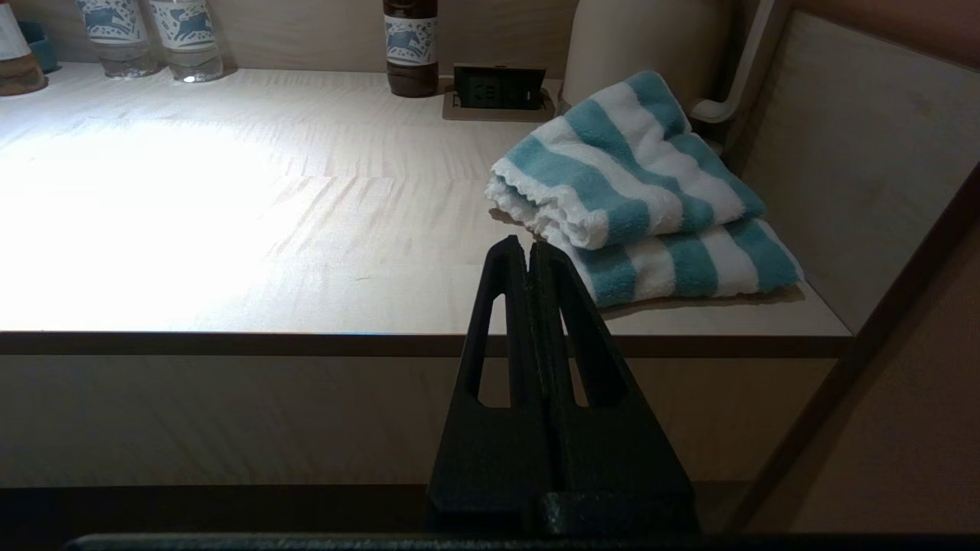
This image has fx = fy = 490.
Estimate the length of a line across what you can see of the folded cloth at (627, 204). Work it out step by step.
Actual size ≈ 17.6 cm
Edge pixels: (556, 117), (702, 297)
Size in pixels = √((702 - 556)² + (297 - 117)²) = 232 px
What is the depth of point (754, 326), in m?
0.315
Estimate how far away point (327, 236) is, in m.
0.372
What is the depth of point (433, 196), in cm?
42.6
